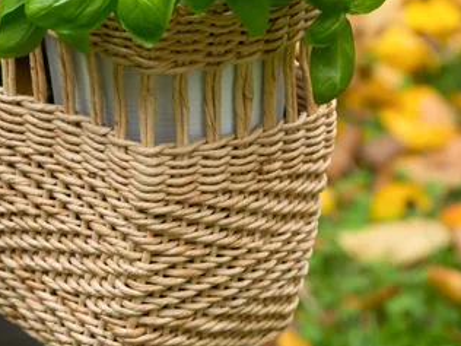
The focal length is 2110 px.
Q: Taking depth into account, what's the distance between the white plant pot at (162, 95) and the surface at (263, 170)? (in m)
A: 0.081 meters.
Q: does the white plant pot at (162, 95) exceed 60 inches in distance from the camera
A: No.
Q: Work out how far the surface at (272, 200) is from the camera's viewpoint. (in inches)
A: 47.2 inches.
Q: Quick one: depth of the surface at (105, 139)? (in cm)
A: 116.5 centimeters.
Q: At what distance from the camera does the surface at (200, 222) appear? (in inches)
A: 46.1 inches.
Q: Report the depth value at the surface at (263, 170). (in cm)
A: 119.1 centimeters.
